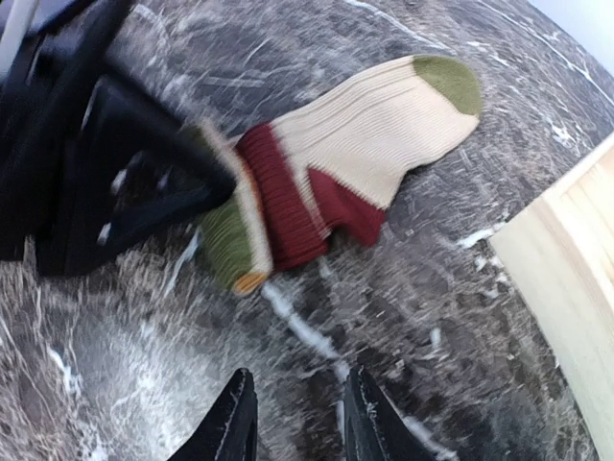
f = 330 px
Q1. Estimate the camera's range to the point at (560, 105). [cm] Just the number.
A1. 22

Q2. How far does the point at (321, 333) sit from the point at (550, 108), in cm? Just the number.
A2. 27

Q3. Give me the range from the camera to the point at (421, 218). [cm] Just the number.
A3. 17

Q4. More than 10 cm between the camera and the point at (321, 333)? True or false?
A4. True

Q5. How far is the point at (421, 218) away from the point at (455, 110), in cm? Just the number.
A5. 9

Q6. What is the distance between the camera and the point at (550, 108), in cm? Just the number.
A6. 21

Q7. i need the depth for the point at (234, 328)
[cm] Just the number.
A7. 14

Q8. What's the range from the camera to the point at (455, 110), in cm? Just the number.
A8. 19

